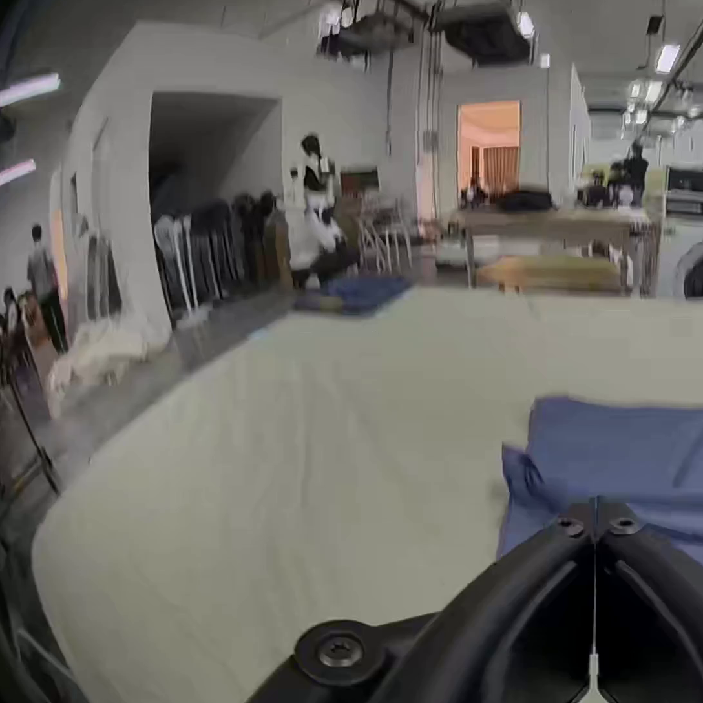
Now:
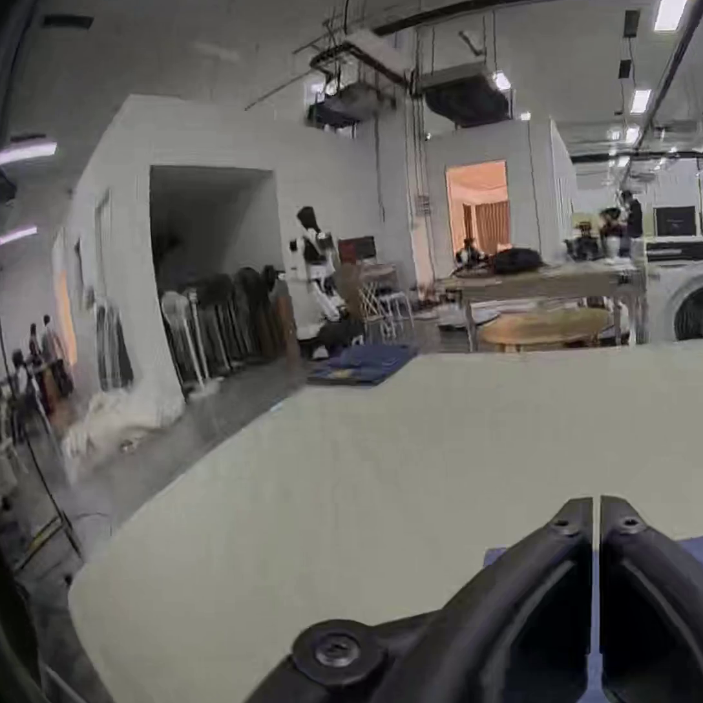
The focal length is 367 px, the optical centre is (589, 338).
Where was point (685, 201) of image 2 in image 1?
[699, 165]
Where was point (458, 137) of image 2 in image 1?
[474, 75]
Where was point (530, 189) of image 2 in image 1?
[543, 134]
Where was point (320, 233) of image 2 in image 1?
[322, 161]
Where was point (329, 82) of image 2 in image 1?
[346, 12]
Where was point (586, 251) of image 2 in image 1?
[597, 200]
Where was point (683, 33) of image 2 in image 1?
out of view
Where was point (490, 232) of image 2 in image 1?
[497, 174]
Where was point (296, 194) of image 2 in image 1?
[302, 122]
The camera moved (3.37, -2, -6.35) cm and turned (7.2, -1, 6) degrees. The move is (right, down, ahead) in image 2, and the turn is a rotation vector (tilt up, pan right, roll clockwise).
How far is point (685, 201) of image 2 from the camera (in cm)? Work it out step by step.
Same point in image 1: (699, 165)
Lens distortion: too large to triangulate
Depth by eye ≈ 770.6 cm
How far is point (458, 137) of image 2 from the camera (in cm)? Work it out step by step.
Same point in image 1: (474, 75)
Lens distortion: too large to triangulate
Depth by eye ≈ 570.9 cm
